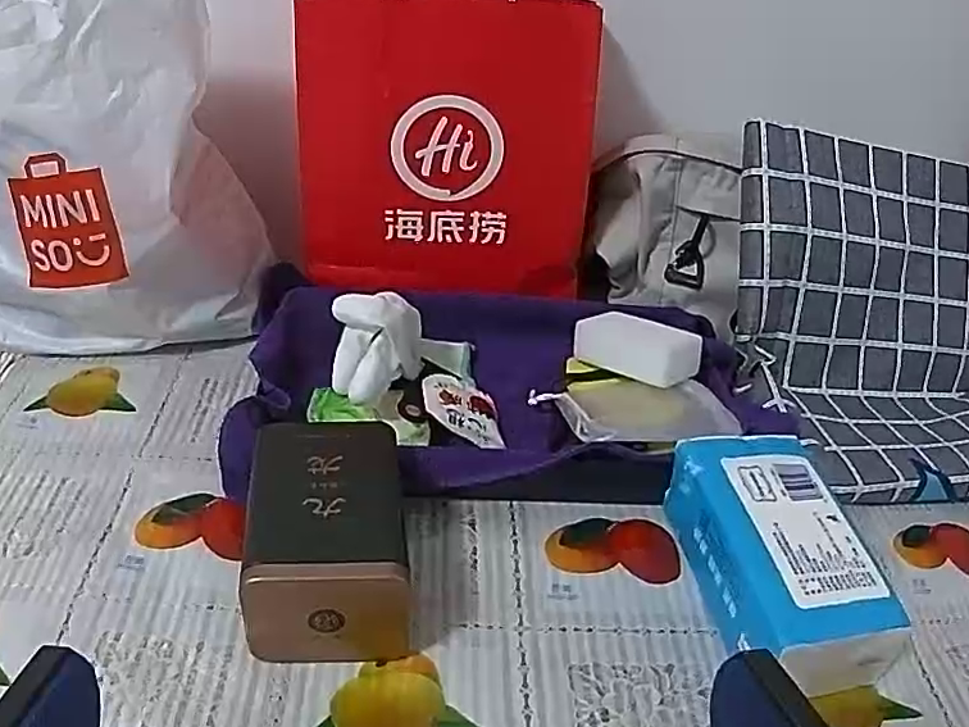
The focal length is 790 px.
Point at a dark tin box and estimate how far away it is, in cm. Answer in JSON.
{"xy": [327, 558], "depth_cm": 36.2}
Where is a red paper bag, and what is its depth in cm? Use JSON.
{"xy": [449, 141], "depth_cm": 56.5}
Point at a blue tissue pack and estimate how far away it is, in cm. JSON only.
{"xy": [782, 558], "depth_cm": 37.2}
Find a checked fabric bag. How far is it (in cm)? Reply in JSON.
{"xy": [865, 290], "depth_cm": 56.1}
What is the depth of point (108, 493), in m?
0.482
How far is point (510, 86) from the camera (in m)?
0.539
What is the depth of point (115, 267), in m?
0.535
